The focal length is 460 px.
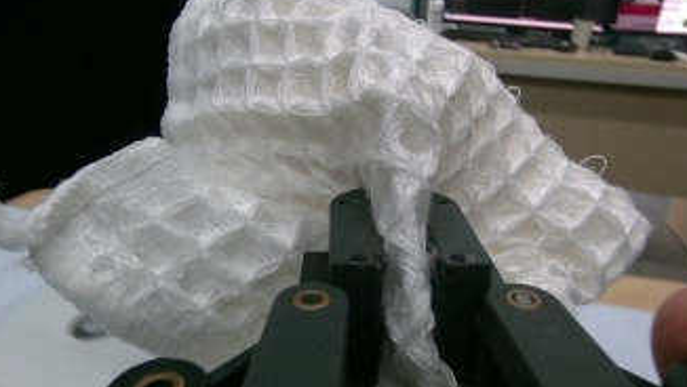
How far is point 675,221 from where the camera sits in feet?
6.596

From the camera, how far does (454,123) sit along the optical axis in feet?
0.363

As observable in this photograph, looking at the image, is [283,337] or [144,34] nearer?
[283,337]

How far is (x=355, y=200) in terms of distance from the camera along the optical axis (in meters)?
0.098

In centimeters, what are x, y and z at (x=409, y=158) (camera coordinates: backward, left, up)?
(-9.1, -1.3, 0.7)

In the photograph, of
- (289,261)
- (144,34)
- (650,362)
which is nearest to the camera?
(289,261)

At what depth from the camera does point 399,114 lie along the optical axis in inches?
3.64

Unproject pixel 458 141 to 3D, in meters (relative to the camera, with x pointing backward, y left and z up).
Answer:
(-0.112, -0.028, 0.013)

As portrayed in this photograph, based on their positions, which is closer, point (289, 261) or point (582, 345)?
point (582, 345)

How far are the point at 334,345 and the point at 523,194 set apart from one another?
80mm

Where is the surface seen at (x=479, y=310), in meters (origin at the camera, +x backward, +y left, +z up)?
(-0.077, -0.023, -0.020)

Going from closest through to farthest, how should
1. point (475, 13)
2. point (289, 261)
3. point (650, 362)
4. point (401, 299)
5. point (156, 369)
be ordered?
point (156, 369), point (401, 299), point (289, 261), point (650, 362), point (475, 13)

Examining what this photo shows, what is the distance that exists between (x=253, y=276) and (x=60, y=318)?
342 millimetres

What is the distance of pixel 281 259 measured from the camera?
10.6cm

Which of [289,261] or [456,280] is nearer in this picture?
[456,280]

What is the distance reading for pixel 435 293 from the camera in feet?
0.262

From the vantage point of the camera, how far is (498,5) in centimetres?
205.5

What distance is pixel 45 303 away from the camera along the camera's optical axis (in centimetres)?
38.1

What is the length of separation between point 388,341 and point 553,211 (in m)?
0.064

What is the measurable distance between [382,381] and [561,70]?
5.185ft

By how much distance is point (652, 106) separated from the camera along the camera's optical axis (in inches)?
54.00

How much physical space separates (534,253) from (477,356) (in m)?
0.050
